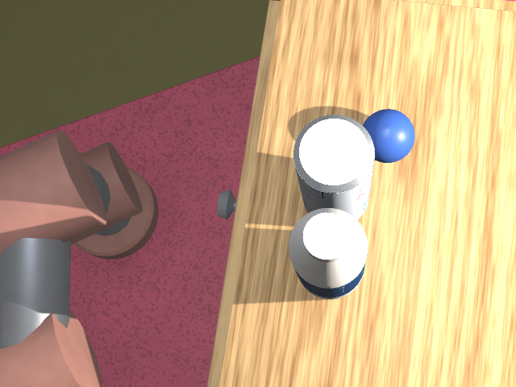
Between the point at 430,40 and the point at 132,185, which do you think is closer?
the point at 430,40

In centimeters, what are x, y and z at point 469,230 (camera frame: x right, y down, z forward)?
(16.7, 3.0, 62.8)

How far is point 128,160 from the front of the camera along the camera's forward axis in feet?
3.400

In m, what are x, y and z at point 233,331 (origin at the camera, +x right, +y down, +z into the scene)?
(-0.020, 0.110, 0.630)

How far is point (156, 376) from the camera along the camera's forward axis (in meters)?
0.970

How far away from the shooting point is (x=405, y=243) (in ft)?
2.072

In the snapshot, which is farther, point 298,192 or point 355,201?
point 298,192

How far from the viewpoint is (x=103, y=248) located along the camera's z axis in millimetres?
977

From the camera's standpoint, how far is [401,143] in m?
0.612

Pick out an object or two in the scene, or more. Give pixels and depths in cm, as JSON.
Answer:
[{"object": "ball", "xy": [390, 135], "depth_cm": 60.9}, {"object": "bottle", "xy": [328, 252], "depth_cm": 49.7}]

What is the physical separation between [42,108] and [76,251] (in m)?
1.099

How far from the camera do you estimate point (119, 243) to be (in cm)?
97.6

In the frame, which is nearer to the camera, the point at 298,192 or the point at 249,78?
the point at 298,192

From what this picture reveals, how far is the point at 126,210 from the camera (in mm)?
887

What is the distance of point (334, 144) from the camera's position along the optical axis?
517 millimetres

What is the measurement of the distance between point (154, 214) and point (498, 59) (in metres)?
0.487

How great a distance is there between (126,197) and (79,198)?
0.779 ft

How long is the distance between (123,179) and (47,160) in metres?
0.256
